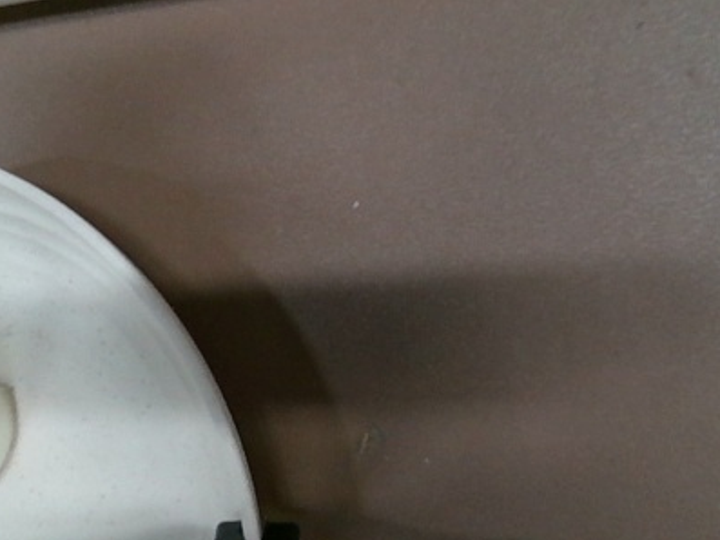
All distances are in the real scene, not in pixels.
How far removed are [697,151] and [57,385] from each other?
0.164 m

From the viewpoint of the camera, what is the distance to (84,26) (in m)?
0.175

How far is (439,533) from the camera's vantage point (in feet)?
0.504

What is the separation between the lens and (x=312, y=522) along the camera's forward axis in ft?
0.537

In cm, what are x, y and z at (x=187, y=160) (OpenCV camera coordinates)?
(-4.2, -2.6, 16.8)

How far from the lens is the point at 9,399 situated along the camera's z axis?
0.636ft

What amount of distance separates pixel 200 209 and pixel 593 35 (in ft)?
0.303

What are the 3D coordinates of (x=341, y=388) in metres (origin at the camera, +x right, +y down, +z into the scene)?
(-0.004, 0.027, 0.159)

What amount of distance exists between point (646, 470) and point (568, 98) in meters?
0.074

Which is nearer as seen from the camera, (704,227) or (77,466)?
(704,227)

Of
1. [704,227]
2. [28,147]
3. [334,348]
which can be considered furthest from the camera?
[28,147]

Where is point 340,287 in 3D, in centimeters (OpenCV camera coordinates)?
(-0.5, 0.4, 15.8)

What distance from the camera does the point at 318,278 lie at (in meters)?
0.159

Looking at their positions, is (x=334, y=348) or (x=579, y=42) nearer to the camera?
(x=579, y=42)

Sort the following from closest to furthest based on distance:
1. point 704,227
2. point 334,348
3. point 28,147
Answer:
point 704,227, point 334,348, point 28,147

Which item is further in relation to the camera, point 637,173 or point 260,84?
point 260,84

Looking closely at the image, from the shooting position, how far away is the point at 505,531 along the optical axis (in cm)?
14.9

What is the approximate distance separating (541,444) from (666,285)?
0.130ft

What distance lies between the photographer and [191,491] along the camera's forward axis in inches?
6.80

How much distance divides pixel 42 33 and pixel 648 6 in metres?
0.143

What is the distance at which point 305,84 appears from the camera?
0.157 metres

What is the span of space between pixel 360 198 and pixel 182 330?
0.170ft

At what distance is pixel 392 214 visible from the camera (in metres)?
0.153
